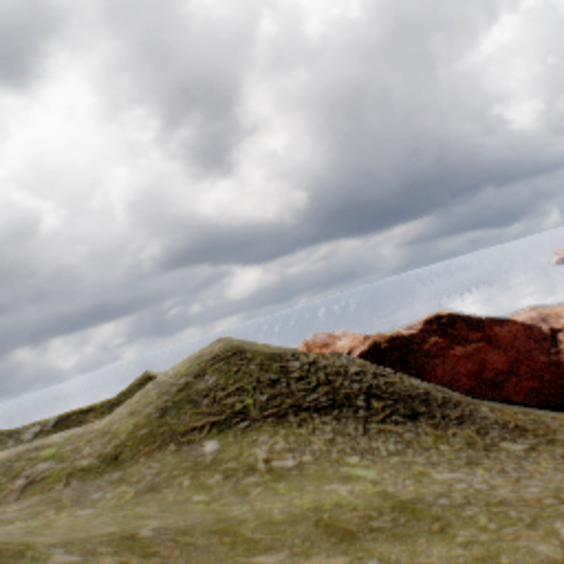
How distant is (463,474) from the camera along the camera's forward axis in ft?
101

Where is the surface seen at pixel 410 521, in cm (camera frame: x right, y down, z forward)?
(437, 788, 2374)

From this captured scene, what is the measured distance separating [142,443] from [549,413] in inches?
1035

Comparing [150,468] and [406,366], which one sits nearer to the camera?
[150,468]

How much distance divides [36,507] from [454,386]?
100 ft

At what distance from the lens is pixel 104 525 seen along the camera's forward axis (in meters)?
26.3

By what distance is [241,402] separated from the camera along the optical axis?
39.1 metres

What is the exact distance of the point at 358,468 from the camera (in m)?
31.9

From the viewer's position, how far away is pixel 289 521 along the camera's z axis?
24.3 m

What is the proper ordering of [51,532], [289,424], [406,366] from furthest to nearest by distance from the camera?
[406,366] → [289,424] → [51,532]

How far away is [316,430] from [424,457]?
561 centimetres

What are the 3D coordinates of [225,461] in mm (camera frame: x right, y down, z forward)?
(-2439, 8329, 34010)

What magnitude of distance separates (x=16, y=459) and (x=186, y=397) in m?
9.24

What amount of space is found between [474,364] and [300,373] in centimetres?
1854

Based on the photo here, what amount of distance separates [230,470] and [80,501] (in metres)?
6.58

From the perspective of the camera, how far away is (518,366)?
180ft

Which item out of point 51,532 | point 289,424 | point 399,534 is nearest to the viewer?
point 399,534

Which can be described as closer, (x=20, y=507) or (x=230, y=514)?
(x=230, y=514)

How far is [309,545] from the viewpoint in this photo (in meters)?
22.0

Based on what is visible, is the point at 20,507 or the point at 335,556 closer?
the point at 335,556

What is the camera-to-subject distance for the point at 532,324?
6249cm

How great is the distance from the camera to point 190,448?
35875 millimetres

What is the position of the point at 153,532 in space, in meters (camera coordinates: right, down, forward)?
(-3.93, 7.85, 23.40)
